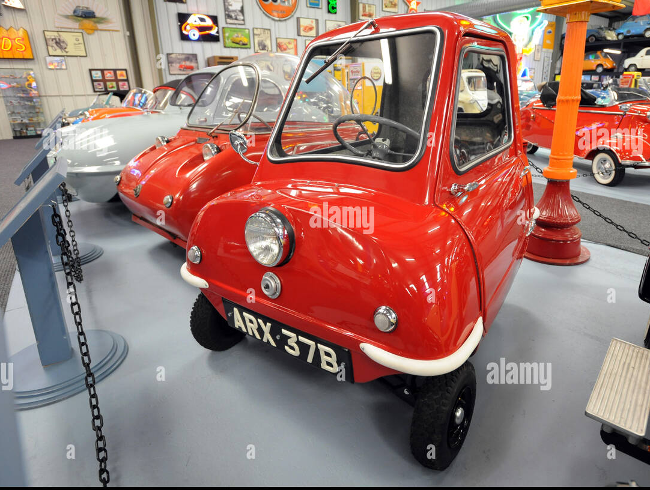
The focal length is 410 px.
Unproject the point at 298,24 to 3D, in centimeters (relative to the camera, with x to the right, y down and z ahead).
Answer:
(-84, -709, 1332)

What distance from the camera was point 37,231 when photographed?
78.7 inches

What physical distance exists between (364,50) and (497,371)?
1833 mm

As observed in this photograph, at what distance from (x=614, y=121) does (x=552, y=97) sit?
38.0 inches

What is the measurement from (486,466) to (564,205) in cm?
248

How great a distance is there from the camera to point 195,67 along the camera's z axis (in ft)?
40.1

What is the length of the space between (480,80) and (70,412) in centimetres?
282

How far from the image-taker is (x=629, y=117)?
5554 mm

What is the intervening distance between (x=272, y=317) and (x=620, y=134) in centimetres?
617

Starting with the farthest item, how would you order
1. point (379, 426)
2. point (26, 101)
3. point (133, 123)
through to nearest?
1. point (26, 101)
2. point (133, 123)
3. point (379, 426)

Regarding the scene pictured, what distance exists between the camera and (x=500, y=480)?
160 centimetres

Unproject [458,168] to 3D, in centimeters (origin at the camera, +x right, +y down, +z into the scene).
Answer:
(57, -33, 175)

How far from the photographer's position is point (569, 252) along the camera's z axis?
342 cm

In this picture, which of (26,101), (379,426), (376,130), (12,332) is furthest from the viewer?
(26,101)

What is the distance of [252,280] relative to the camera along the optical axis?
5.72 ft

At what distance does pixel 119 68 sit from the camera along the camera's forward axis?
11863 mm

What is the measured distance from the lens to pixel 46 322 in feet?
7.09

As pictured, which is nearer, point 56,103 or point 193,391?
point 193,391

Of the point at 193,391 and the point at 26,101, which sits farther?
the point at 26,101

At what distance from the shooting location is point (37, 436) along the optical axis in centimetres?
188

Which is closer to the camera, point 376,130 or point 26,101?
point 376,130

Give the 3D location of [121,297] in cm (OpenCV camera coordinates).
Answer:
(-149, 39, 309)

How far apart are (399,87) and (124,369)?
2.14 m
